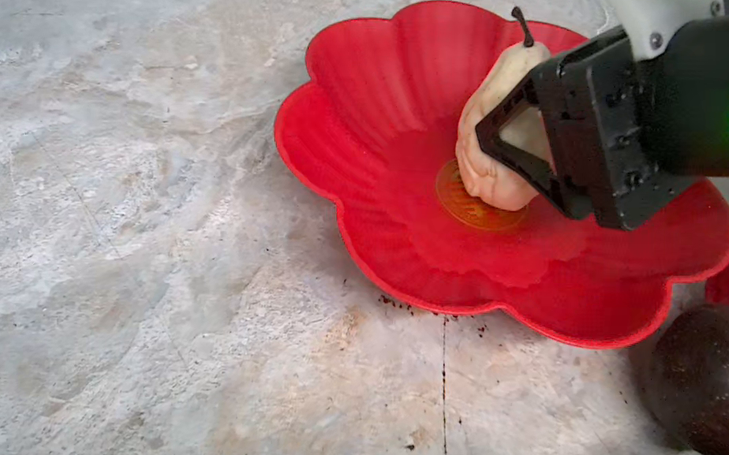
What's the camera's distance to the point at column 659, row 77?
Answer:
About 18.9 cm from the camera.
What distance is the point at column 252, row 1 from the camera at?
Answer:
Estimated at 44.0 cm.
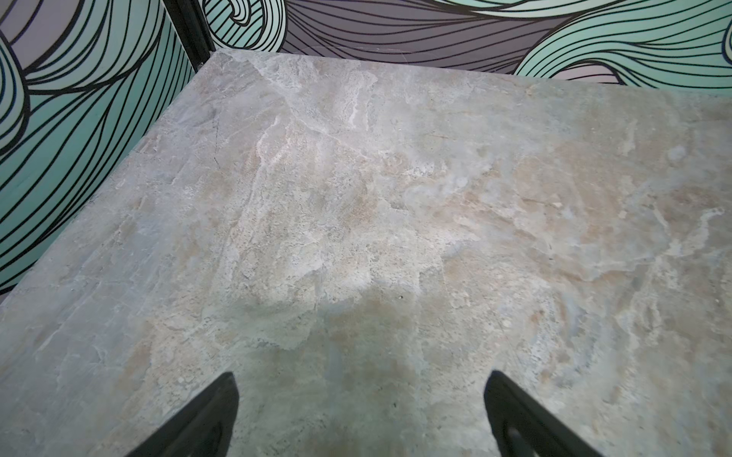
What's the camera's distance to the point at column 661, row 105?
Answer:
About 31.5 cm from the camera.
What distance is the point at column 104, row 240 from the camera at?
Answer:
Estimated at 19.1 cm.
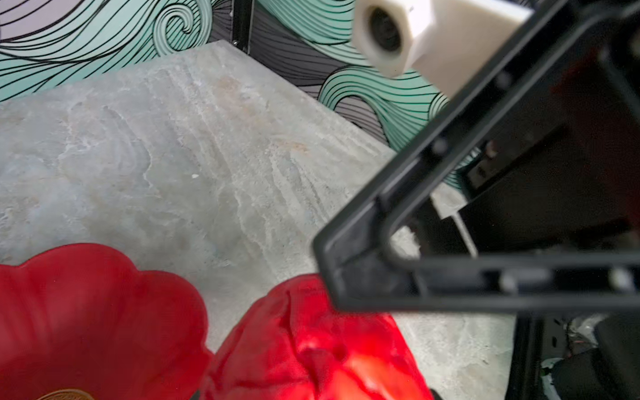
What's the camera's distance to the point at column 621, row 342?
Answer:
About 27.4 cm from the camera.
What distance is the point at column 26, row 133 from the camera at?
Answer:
Estimated at 37.8 cm.
